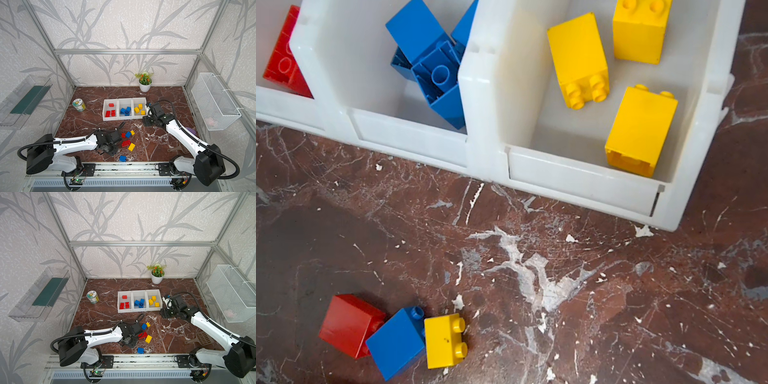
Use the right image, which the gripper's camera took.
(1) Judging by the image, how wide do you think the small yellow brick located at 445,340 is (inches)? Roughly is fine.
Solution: approximately 1 inch
